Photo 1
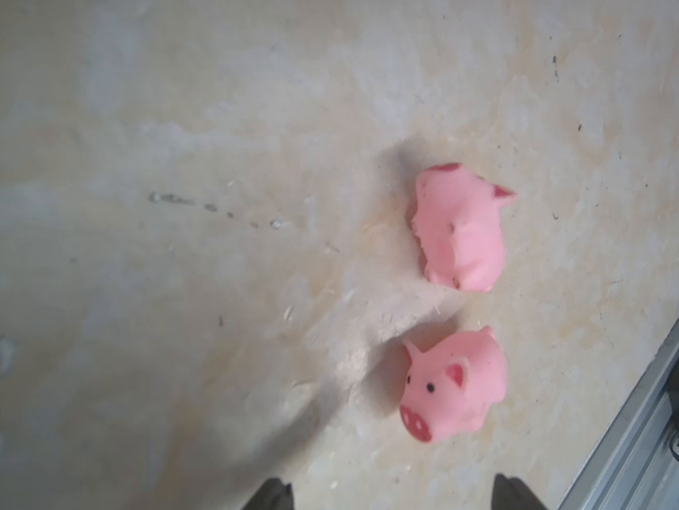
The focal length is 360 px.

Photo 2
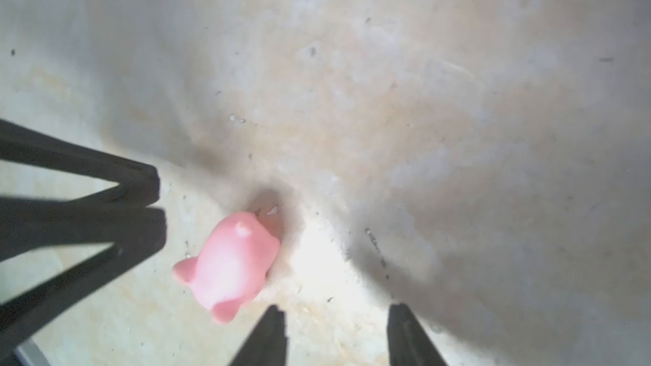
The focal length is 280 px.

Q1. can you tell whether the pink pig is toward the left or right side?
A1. left

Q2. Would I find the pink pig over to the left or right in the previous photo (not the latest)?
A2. right

